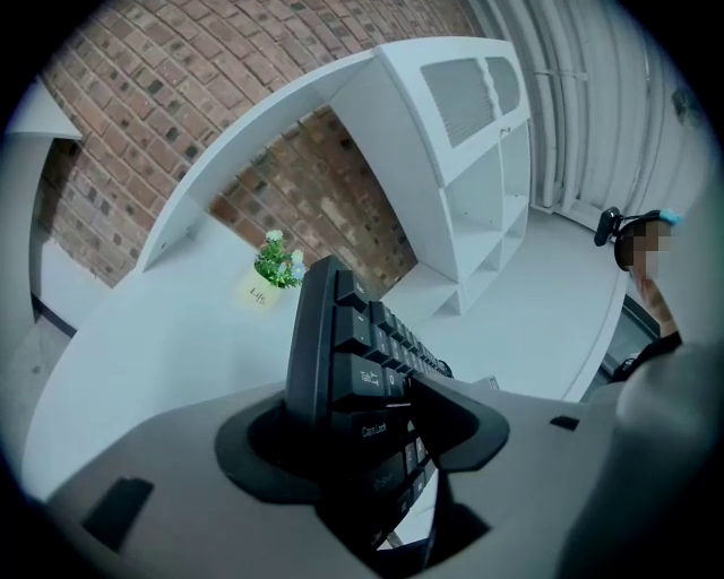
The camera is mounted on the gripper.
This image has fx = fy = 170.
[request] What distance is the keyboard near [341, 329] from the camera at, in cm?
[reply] 8.4 cm.
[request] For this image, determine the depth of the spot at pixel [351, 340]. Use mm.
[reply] 79 mm.
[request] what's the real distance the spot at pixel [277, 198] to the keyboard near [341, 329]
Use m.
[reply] 0.533 m.
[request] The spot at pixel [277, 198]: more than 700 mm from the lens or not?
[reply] No.
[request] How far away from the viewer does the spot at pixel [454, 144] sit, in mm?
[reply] 272 mm.
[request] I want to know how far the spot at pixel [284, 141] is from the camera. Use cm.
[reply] 37.2 cm.
